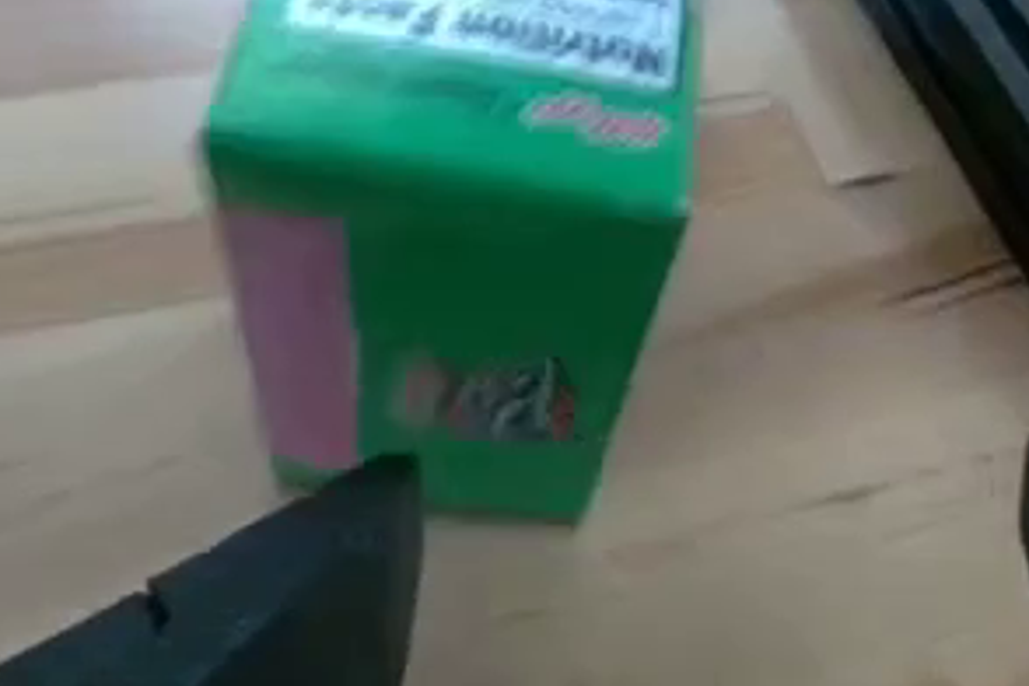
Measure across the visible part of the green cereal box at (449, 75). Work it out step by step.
Real span ≈ 4.2 cm
Edge pixels: (230, 61), (694, 92)
Span in the image = √((694 − 230)² + (92 − 61)²) = 465 px
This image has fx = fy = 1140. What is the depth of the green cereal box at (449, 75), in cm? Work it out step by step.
Distance = focal length × real span ÷ span in the image = 1140 × 4.2 ÷ 465 = 10.3 cm
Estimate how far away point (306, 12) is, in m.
0.104
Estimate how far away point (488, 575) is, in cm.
15.3
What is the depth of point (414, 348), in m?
0.120
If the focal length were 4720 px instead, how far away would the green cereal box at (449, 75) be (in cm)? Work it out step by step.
Distance = focal length × real span ÷ span in the image = 4720 × 4.2 ÷ 465 = 42.6 cm
